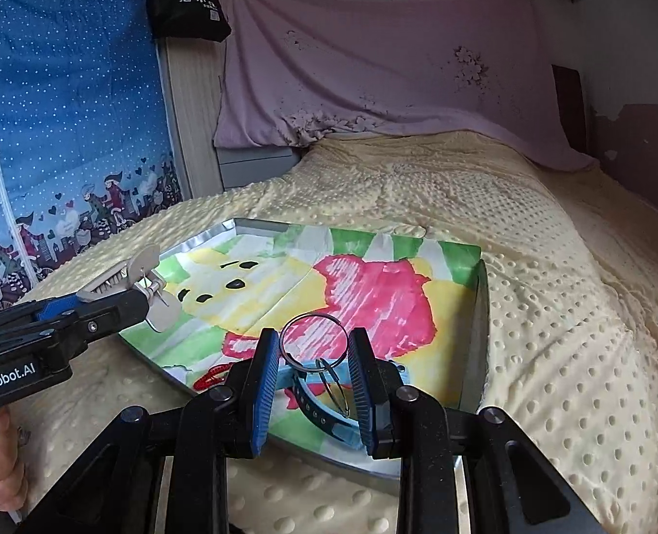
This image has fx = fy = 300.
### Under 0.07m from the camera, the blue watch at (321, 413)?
no

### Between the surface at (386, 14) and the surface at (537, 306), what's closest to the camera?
the surface at (537, 306)

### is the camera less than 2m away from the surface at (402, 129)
yes

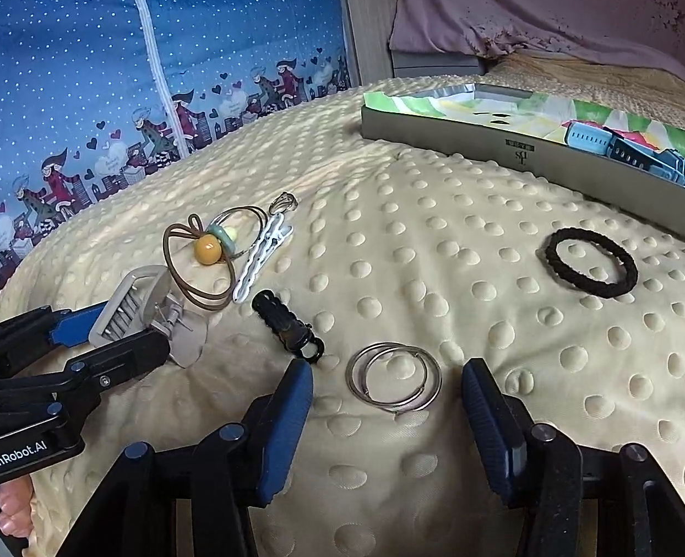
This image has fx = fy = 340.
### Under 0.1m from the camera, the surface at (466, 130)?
no

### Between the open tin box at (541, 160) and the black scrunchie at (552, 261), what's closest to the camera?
the black scrunchie

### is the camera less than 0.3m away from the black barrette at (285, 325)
yes

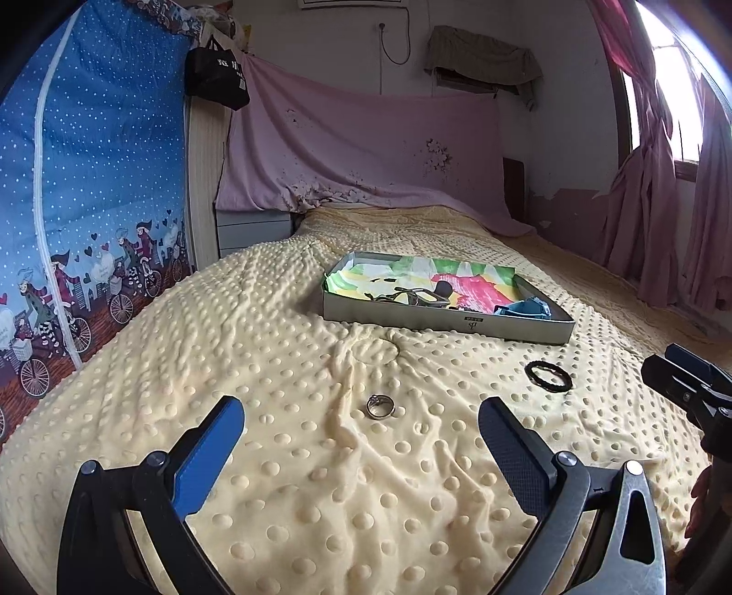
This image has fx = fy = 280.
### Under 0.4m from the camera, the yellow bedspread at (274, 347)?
yes

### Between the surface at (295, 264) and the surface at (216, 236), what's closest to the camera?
the surface at (295, 264)

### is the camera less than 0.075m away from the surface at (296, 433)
no

